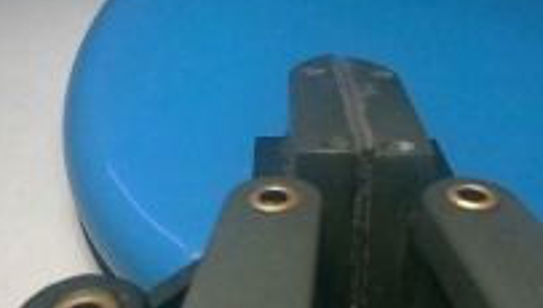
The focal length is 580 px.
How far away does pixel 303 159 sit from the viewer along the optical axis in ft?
0.260

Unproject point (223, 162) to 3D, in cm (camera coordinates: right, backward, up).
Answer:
(-0.9, -11.6, -0.1)

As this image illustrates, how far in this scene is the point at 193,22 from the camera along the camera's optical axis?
0.445 feet

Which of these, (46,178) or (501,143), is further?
(46,178)

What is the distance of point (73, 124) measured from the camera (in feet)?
0.419

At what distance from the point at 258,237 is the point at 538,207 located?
2.53 inches

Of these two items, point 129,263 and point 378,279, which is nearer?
point 378,279

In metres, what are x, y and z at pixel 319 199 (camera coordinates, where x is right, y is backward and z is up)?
(0.006, -0.072, -0.006)

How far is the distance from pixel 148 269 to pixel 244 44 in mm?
53

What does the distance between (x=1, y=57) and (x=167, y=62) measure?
0.231 feet

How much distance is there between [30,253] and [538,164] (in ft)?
0.369

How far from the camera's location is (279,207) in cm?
7.1

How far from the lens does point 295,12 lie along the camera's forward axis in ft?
0.441

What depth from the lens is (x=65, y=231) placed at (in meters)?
0.140

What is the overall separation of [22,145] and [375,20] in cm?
9.6

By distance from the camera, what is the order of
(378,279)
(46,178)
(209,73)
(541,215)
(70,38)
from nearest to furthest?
1. (378,279)
2. (541,215)
3. (209,73)
4. (46,178)
5. (70,38)

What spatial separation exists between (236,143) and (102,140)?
0.094 feet

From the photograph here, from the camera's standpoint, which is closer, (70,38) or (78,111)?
(78,111)

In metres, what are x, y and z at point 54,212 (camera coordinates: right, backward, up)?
(-0.052, -0.143, -0.014)

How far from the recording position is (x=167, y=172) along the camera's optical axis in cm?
11.6

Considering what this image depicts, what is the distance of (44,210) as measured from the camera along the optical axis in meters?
0.144

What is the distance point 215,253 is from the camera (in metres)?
0.064

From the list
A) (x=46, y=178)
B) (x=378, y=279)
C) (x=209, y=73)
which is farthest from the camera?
(x=46, y=178)
